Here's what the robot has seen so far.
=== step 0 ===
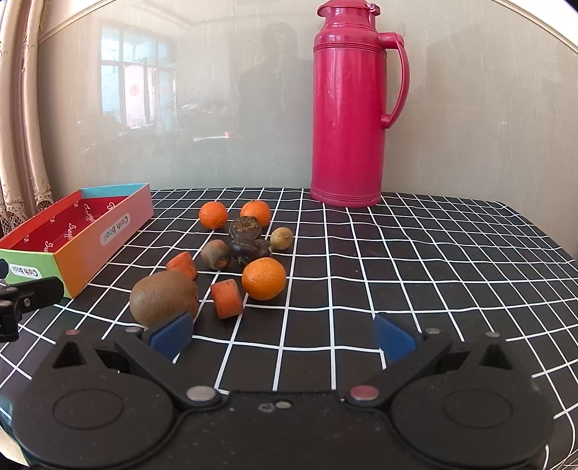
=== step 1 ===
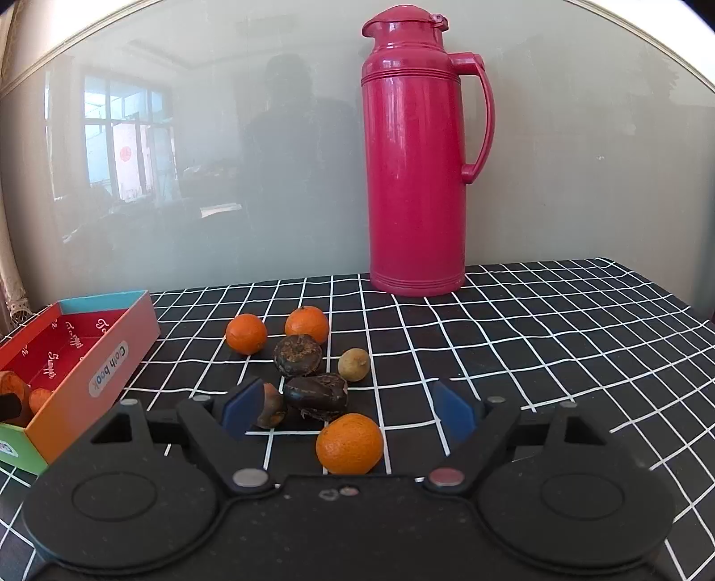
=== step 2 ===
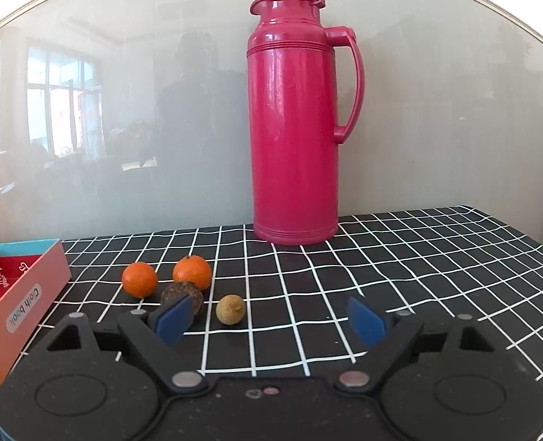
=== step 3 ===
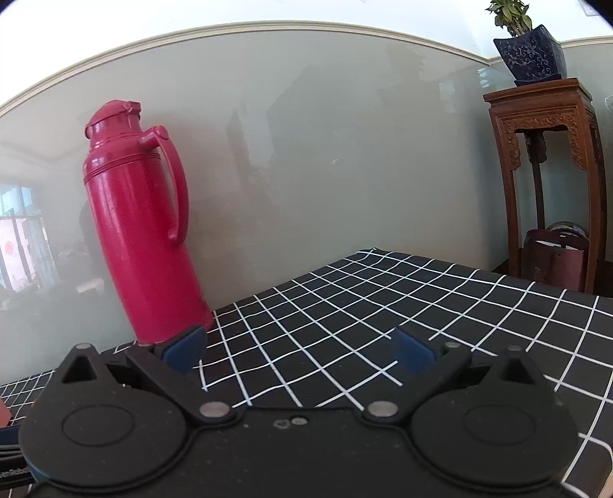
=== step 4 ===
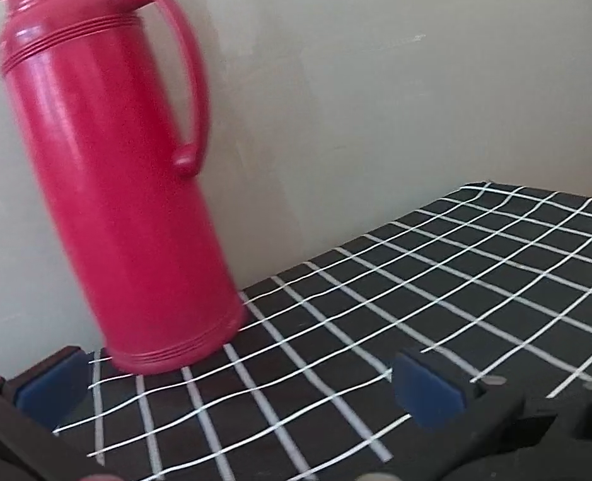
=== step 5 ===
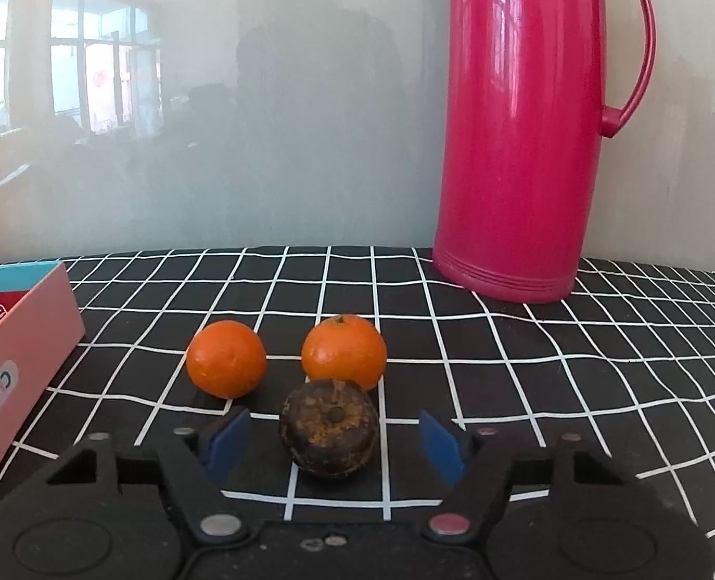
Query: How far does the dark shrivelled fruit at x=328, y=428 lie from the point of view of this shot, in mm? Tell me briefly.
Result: Roughly 144 millimetres from the viewpoint.
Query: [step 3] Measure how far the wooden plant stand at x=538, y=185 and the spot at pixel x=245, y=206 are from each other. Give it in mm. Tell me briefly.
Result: Somewhere around 973 millimetres.
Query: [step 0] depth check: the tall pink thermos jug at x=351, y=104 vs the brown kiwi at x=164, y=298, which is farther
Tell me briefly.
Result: The tall pink thermos jug is farther.
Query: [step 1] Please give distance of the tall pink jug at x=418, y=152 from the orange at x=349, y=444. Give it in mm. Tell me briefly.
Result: Best guess: 318 millimetres.
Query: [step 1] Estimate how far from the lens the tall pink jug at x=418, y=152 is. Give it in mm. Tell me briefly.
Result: I'd estimate 349 millimetres.
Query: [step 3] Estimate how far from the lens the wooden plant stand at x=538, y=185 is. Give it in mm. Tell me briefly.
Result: Approximately 714 millimetres.
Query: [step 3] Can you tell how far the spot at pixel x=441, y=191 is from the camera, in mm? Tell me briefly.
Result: Somewhere near 687 millimetres.
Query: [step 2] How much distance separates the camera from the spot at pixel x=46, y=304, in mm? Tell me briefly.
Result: The depth is 239 millimetres.
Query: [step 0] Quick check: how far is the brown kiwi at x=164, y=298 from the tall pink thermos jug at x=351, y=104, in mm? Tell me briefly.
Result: Close to 382 millimetres.
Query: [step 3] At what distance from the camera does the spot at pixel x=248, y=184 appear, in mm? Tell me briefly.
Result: Its depth is about 502 millimetres.
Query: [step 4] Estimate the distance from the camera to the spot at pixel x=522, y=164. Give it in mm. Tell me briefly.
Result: It's 630 millimetres away.
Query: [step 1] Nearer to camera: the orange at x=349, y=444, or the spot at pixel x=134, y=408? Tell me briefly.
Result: That's the spot at pixel x=134, y=408.
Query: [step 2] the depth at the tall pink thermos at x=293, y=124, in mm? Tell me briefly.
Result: 354 millimetres.
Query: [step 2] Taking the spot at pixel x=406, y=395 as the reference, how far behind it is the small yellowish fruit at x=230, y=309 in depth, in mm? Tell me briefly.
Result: 186 millimetres, approximately.
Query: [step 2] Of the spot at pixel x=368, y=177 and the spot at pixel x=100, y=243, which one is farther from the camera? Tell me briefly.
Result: That would be the spot at pixel x=368, y=177.
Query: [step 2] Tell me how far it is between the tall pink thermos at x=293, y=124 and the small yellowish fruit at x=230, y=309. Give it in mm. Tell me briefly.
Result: approx 243 millimetres
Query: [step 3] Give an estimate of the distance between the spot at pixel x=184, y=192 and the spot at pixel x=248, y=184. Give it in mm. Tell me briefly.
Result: My estimate is 172 millimetres.
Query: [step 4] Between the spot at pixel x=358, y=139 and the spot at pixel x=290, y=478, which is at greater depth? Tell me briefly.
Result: The more distant is the spot at pixel x=358, y=139.
